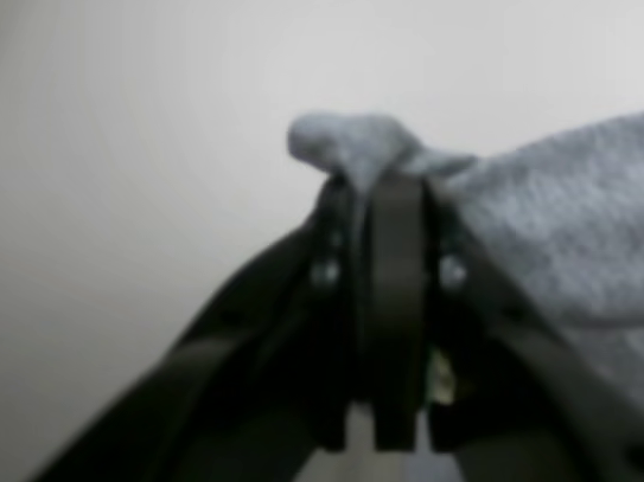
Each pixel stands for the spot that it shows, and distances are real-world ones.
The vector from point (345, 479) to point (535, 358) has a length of 0.193 m.
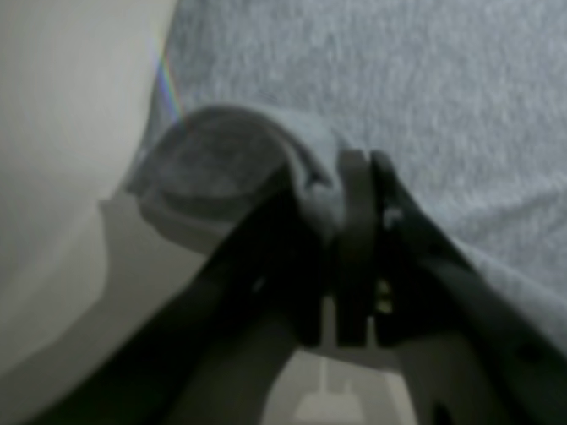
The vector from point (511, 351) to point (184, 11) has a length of 0.170 m.
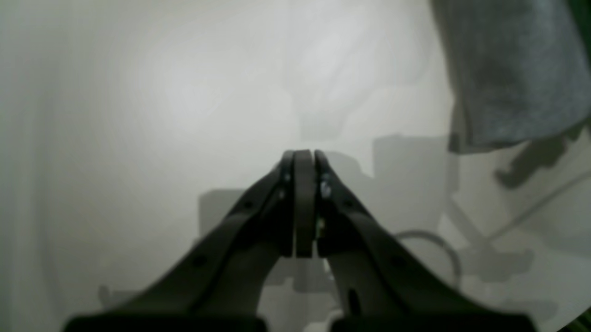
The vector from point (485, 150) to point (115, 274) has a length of 0.228 m.
